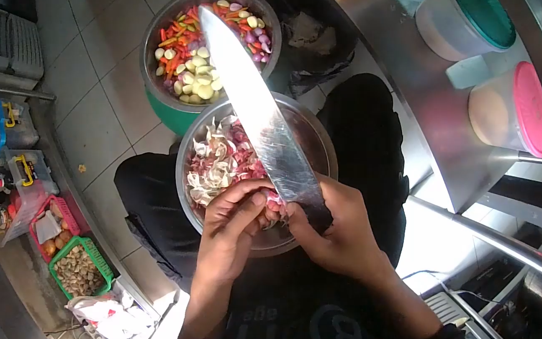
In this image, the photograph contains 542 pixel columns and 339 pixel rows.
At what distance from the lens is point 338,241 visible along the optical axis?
25.6cm

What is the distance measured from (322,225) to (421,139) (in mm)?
558

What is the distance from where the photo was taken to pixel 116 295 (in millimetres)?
865

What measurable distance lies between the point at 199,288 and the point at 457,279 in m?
1.481

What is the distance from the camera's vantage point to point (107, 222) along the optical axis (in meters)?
1.100

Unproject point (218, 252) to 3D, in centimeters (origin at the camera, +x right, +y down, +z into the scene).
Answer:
(-6.0, 9.6, 28.4)

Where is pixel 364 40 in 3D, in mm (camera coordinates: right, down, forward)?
(276, -383, 653)

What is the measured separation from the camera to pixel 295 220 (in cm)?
27.4

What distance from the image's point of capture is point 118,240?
3.666ft

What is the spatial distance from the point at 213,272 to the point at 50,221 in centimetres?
103.0

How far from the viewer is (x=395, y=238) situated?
1.387ft

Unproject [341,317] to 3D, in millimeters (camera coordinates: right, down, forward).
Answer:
(95, 190, 284)

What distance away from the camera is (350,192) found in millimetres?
259

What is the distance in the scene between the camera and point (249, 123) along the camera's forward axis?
22.7 centimetres

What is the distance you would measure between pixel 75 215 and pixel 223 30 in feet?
3.700

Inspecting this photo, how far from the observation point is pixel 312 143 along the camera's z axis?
490 mm
